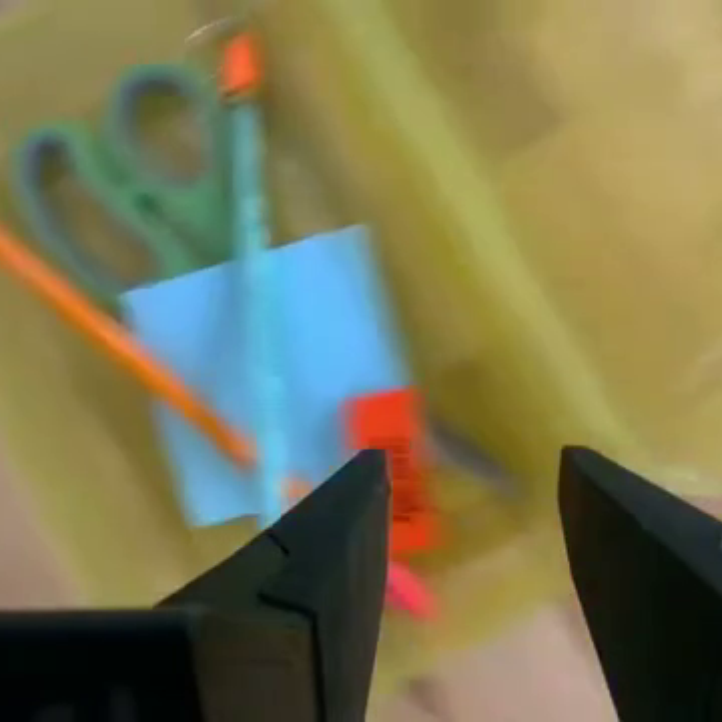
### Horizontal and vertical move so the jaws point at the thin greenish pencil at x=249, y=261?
6.3 cm left, 1.5 cm up

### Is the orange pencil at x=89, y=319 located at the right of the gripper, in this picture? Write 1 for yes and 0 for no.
0

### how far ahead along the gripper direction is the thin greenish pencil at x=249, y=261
10.1 cm

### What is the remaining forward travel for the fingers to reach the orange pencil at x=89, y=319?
9.9 cm

